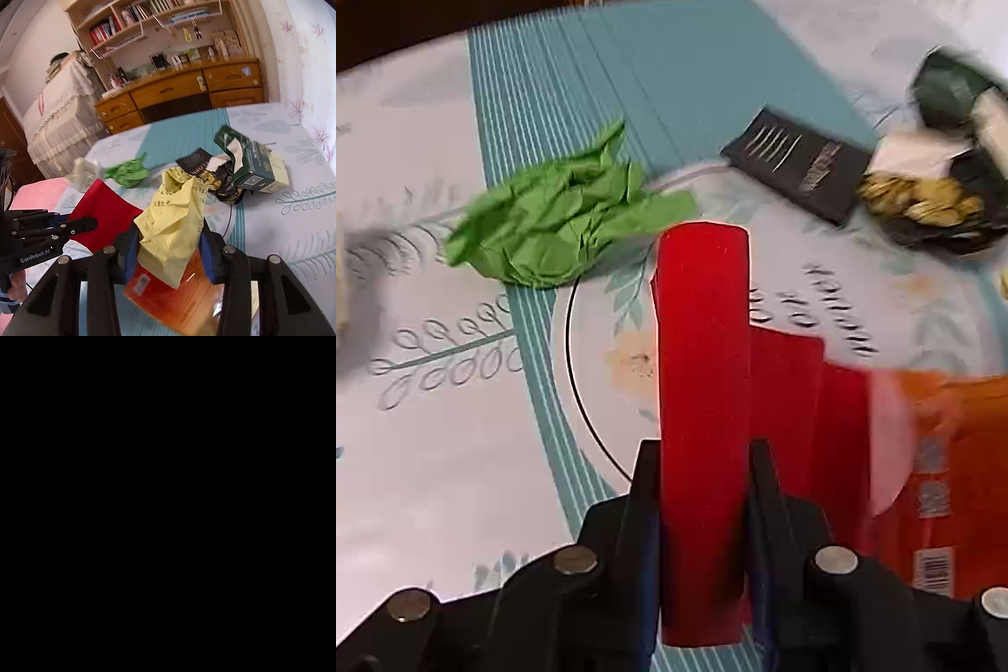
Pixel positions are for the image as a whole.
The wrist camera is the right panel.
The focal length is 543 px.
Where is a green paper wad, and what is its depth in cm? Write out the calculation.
Location: (556, 219)
Edges: (471, 267), (646, 171)
Size in the image = sqrt((646 - 471)^2 + (267 - 171)^2) = 200 px
Physical size ≈ 8.3 cm
Distance = focal length * physical size / size in the image = 543 * 8.3 / 200 = 22.5 cm
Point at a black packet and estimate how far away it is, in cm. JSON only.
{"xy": [798, 162], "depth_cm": 27.1}
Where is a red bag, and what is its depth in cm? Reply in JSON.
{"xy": [703, 396], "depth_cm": 10.5}
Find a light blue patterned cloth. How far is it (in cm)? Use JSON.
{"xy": [363, 483], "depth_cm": 18.0}
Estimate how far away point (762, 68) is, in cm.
33.1
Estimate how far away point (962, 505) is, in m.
0.177
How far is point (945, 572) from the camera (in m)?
0.166
